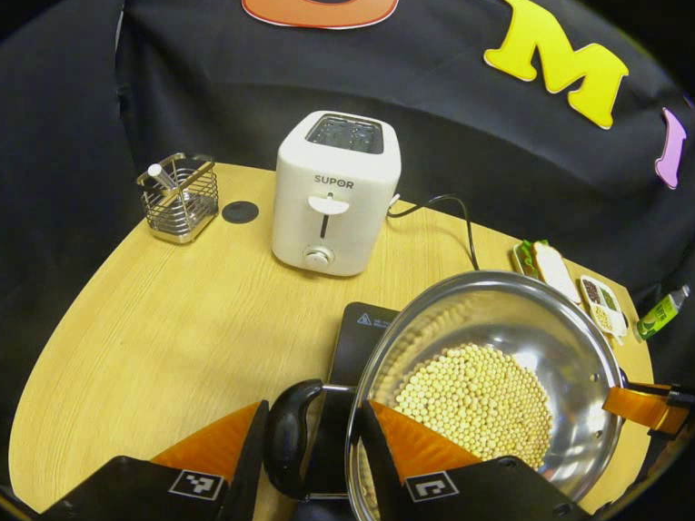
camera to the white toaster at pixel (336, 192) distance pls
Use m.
0.246 metres.
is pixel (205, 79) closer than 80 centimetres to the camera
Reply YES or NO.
YES.
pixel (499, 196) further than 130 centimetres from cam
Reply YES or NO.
NO.
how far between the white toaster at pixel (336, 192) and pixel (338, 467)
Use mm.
246 millimetres.
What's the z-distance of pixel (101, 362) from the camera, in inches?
7.2 inches.
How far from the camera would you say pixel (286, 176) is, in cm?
24.6 centimetres.
